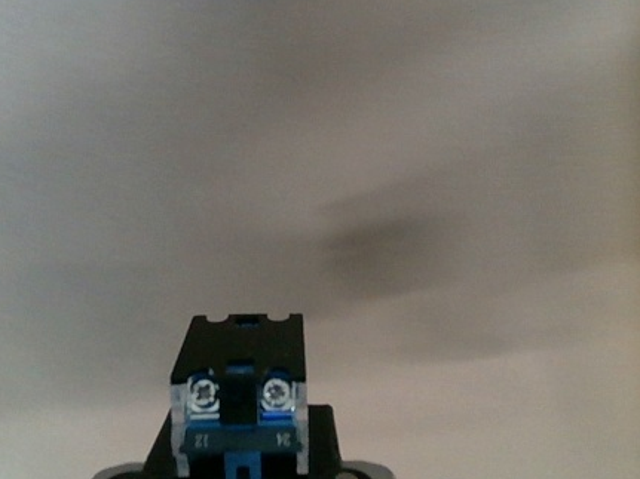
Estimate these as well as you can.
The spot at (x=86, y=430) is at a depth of 277 millimeters.
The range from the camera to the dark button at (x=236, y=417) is 119 millimeters.
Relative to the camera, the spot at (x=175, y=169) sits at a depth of 174 millimeters.
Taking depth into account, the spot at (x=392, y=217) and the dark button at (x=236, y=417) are 83 millimeters apart.
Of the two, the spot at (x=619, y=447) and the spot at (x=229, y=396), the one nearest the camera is the spot at (x=229, y=396).
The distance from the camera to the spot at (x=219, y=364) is 126 millimeters.
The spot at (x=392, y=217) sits 178 millimeters from the camera.
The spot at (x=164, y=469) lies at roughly 125 millimeters from the camera.
